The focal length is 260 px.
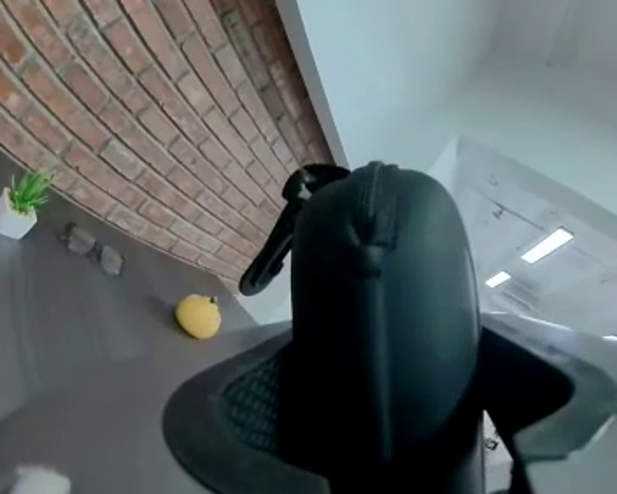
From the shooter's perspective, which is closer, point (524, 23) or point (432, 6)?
point (432, 6)

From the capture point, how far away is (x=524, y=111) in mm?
1161

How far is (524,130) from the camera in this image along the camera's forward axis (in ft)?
3.739

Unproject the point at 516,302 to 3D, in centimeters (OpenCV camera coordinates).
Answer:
(431.5, 144.3, 460.4)

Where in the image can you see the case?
(382, 323)

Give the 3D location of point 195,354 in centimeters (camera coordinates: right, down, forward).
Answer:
(-22.7, 21.2, 53.9)

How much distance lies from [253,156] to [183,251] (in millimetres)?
384

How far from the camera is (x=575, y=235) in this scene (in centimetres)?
218.4

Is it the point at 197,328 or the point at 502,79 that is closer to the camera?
the point at 197,328

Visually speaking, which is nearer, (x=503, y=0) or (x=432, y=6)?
(x=432, y=6)

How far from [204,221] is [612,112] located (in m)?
2.534

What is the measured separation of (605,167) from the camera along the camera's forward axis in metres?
0.870

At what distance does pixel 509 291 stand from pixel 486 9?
5477 millimetres

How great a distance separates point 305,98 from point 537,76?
1.830m

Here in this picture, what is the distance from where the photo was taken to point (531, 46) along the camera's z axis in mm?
1082

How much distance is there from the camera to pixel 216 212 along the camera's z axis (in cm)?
91.1

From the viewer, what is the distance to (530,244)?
3.053m

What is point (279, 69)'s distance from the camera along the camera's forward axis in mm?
696
